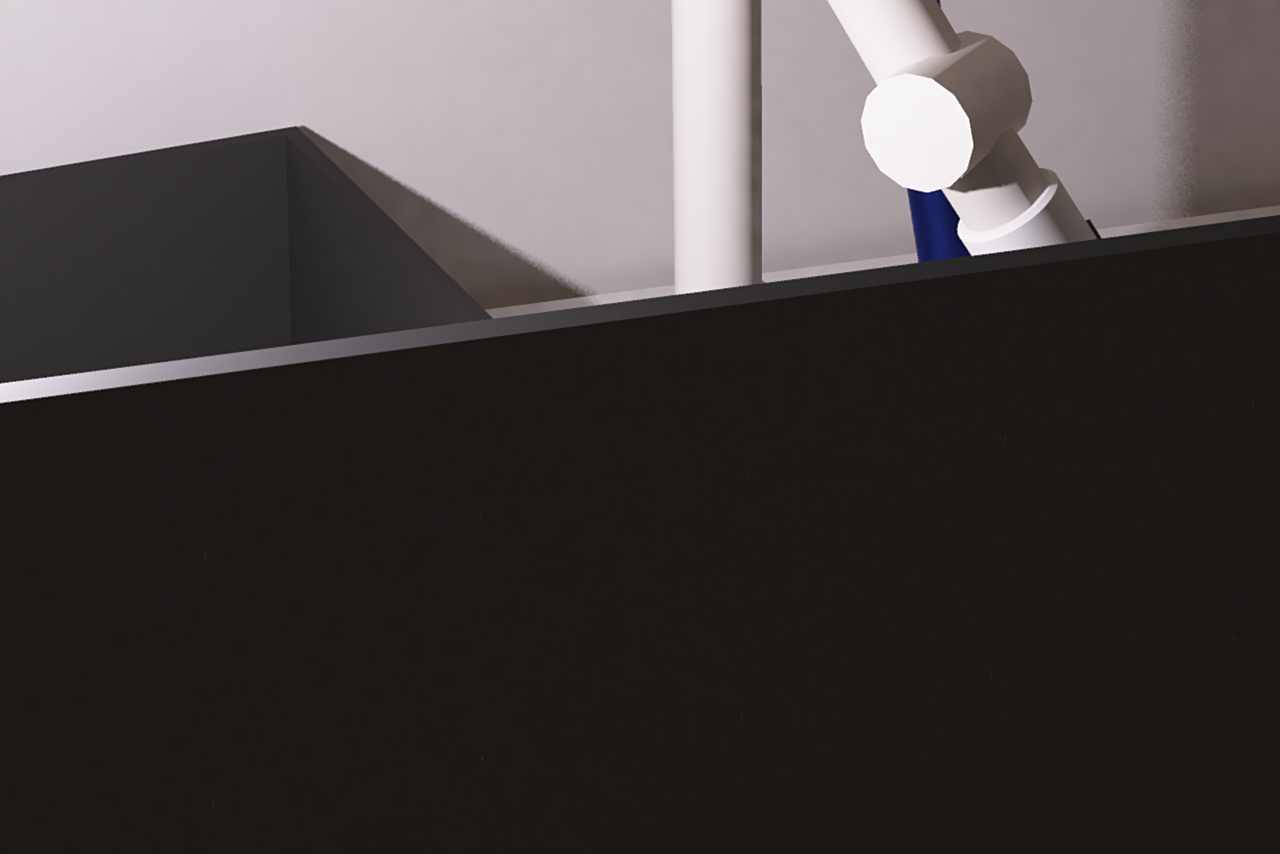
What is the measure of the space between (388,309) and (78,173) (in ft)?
0.830

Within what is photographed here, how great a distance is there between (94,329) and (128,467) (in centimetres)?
107.6

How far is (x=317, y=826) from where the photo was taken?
2322mm

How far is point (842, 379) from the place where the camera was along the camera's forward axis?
7.569 feet

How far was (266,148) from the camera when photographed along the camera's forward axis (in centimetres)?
325.8

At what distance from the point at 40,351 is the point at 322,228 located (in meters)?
0.223

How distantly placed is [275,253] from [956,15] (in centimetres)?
56.0

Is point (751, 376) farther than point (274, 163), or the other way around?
point (274, 163)

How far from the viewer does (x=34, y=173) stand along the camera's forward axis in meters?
3.193

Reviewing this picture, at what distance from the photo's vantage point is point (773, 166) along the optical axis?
135.84 inches

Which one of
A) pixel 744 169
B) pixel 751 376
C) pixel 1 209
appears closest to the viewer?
pixel 751 376

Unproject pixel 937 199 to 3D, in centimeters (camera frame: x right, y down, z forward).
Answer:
(19.7, -15.1, 300.4)

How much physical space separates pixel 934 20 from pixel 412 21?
28.54 inches

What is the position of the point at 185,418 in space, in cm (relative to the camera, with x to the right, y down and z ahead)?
(-22.0, -0.4, 219.4)

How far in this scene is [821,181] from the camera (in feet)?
11.384

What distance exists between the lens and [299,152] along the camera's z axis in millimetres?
3240

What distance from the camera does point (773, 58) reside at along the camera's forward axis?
3.410m

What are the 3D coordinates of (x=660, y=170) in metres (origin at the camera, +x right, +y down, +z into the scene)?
(0.015, -0.194, 3.420)

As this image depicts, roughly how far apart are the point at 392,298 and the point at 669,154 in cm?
37.2

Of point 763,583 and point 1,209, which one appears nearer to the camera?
point 763,583

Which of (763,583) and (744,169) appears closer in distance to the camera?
(763,583)

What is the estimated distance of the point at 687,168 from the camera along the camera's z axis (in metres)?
2.856

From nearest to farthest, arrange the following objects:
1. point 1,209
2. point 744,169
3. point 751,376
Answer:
1. point 751,376
2. point 744,169
3. point 1,209
